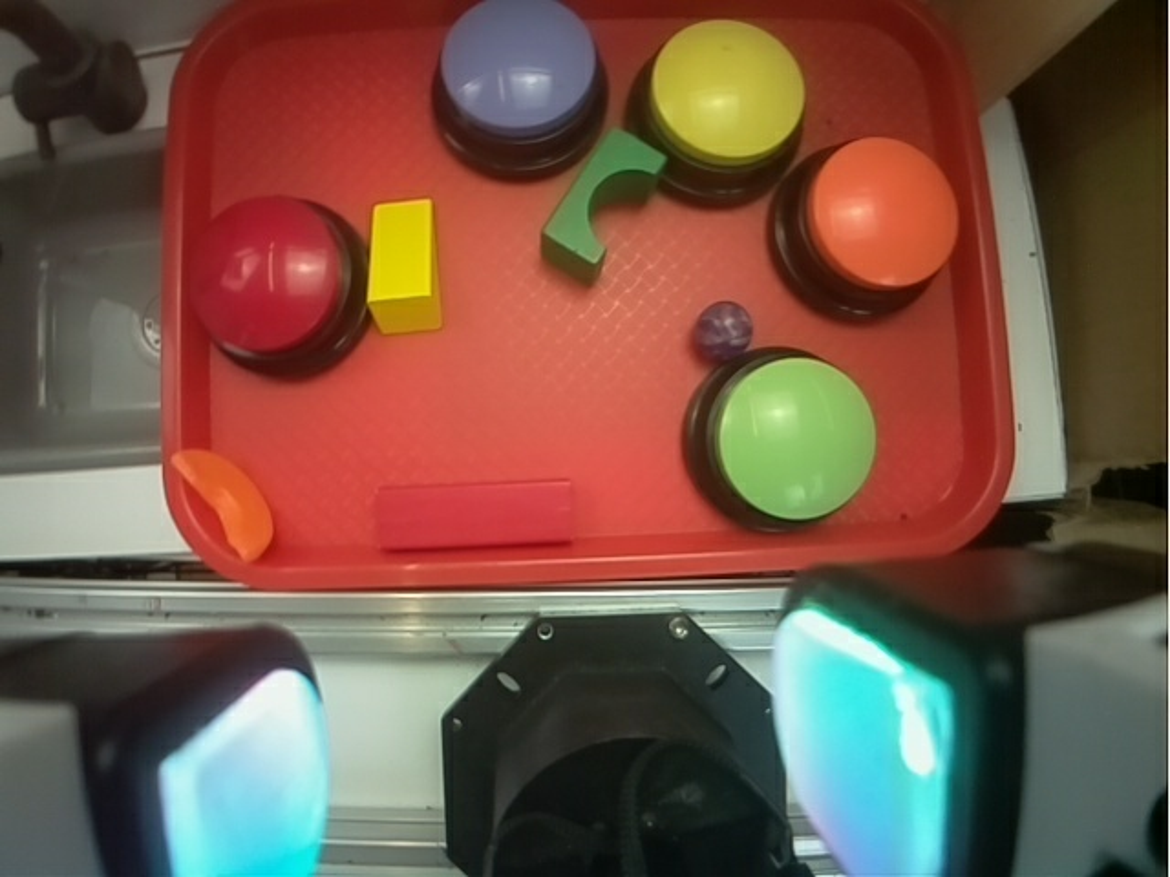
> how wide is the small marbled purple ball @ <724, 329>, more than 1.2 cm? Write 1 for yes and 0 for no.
1
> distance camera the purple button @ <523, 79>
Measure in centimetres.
roughly 26 cm
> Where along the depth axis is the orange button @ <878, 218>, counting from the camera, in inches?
roughly 10 in
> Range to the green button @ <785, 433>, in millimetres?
roughly 258 mm
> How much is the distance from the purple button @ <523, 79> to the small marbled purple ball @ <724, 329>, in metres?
roughly 0.14 m
